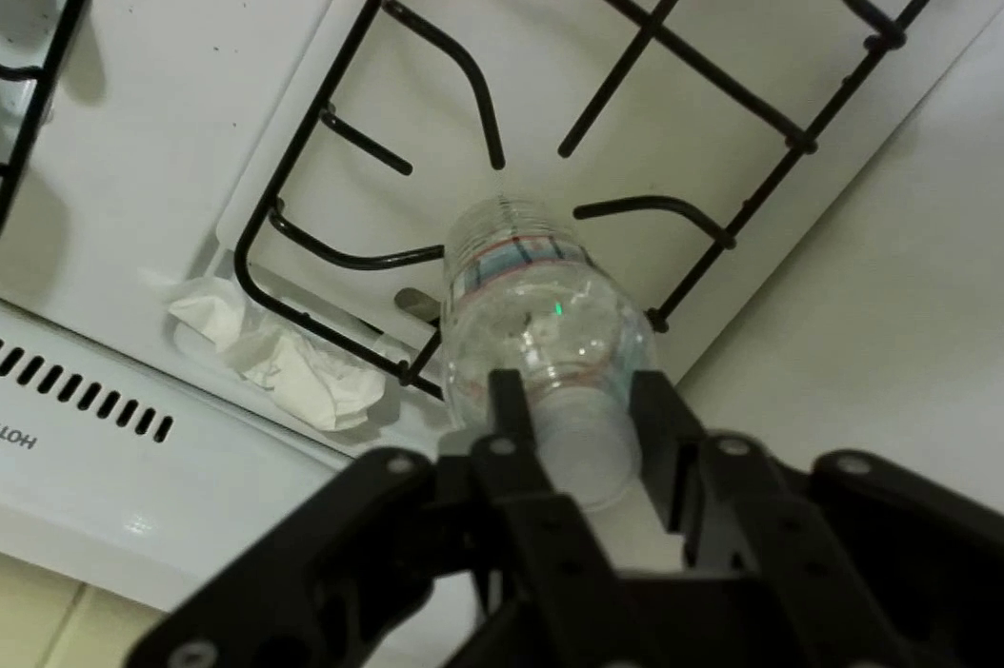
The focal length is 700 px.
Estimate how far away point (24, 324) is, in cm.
40.1
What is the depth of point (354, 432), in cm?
45.7
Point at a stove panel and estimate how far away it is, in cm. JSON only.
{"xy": [56, 471], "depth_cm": 36.2}
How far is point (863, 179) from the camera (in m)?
0.401
